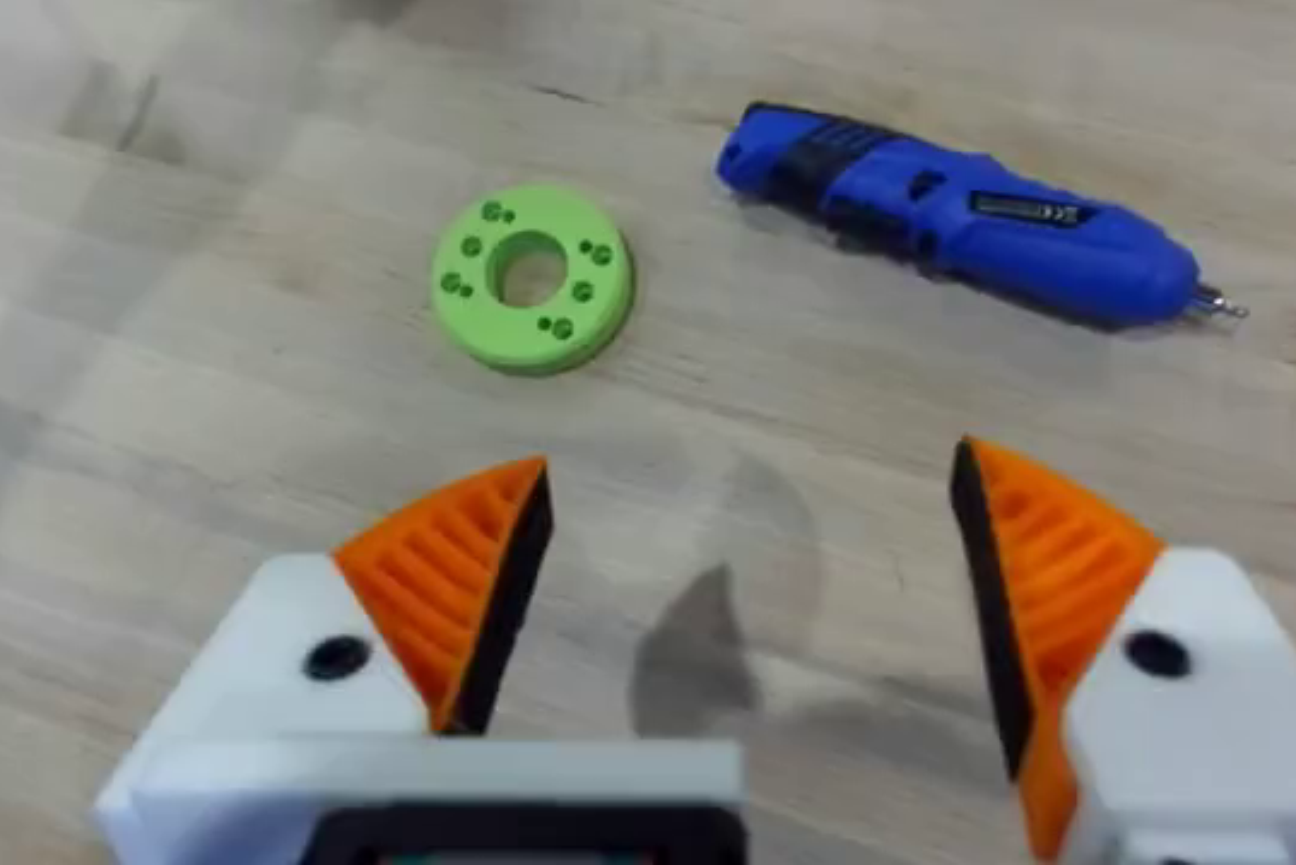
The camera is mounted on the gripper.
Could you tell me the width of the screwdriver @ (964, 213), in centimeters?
5.1 cm
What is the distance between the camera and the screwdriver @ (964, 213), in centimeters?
36.7 cm
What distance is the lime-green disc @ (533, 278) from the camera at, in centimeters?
41.6 cm
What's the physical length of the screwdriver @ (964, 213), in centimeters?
24.0 cm
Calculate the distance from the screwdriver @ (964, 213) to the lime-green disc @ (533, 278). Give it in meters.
0.197 m
